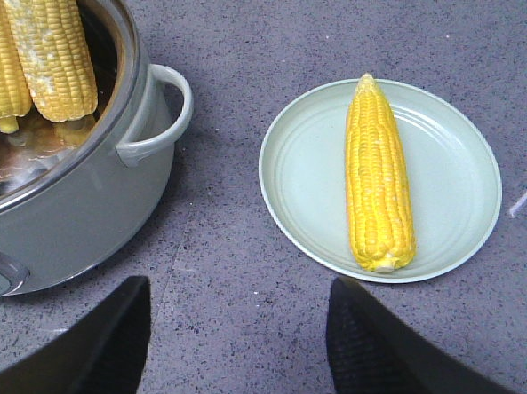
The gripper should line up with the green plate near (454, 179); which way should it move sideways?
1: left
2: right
2: right
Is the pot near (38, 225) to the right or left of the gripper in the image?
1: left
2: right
1: left
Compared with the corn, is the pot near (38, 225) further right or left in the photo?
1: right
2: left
2: left
